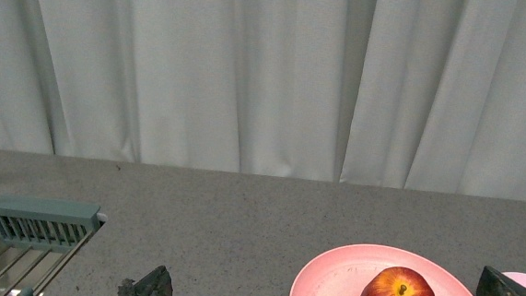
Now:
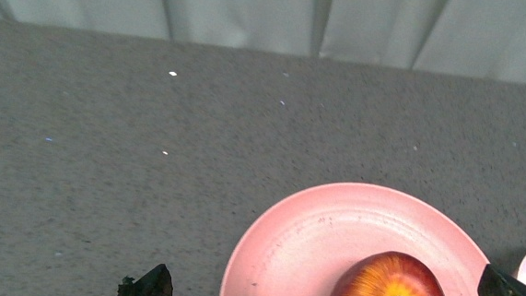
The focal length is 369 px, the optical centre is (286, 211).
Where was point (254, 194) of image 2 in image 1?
[303, 256]
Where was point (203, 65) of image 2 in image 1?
[262, 186]
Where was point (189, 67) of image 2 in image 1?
[253, 187]
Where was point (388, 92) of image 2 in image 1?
[388, 201]
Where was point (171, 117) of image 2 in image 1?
[244, 214]
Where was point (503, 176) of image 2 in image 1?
[475, 249]
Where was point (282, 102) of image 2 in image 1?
[317, 207]
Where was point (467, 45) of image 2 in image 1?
[438, 171]
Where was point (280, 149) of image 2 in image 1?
[318, 232]
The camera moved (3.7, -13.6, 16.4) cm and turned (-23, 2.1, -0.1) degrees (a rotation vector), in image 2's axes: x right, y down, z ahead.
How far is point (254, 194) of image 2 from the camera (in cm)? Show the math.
In image 1: (303, 256)
Lens distortion: small
With the camera's turn undone = (303, 256) rotated by (23, -2.1, 0.1) degrees = (290, 105)
Shift in y = 105 - 194 = -89 px
Pixels from centre = 105 - 211 = -106 px
Depth = (focal length · move down - pixels from centre · move ahead) / shift = (369 · (-13.6) - (-106) · 16.4) / (-89) = (-5018.4 - (-1738.4)) / (-89) = -3280 / (-89) = 36.9 cm
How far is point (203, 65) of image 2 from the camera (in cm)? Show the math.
In image 1: (262, 186)
Lens distortion: small
With the camera's turn undone = (262, 186) rotated by (23, -2.1, 0.1) degrees = (245, 24)
Shift in x = 245 - 203 = 42 px
Pixels from centre = 245 - 286 = -41 px
Depth = (focal length · move right - pixels from centre · move ahead) / shift = (369 · 3.7 - (-41) · 16.4) / 42 = (1365.3 - (-672.4)) / 42 = 2037.7 / 42 = 48.5 cm
